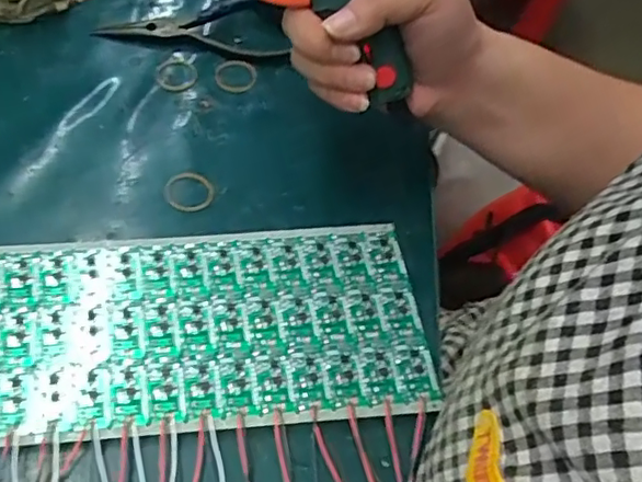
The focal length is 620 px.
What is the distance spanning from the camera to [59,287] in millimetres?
327

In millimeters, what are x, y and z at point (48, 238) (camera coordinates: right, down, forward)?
(-160, -2, 343)

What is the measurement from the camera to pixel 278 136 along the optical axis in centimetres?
42.8

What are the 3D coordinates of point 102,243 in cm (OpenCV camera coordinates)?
(-12.9, 0.2, 34.8)

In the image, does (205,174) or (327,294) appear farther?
(205,174)

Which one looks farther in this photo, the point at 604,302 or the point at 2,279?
the point at 2,279

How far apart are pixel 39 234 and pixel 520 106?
290mm

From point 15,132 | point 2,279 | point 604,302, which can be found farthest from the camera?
point 15,132

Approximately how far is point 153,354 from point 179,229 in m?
0.085

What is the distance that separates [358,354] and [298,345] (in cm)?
3.3

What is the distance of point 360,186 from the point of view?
1.369 feet

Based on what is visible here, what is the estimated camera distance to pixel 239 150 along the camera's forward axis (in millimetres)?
418

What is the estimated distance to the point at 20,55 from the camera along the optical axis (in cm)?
41.9

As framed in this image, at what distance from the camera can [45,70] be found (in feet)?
1.375

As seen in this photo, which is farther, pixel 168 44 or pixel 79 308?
pixel 168 44

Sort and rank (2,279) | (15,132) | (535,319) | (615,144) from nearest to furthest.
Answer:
(535,319), (2,279), (15,132), (615,144)

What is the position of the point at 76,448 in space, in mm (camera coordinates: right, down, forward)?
(-121, 104, 289)

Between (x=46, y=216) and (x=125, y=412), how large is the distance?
0.133m

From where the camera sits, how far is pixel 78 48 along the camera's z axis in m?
0.437

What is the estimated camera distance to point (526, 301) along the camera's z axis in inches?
11.07

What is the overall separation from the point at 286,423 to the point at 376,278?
102mm

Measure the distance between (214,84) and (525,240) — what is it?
1.695ft

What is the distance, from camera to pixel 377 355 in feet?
1.143
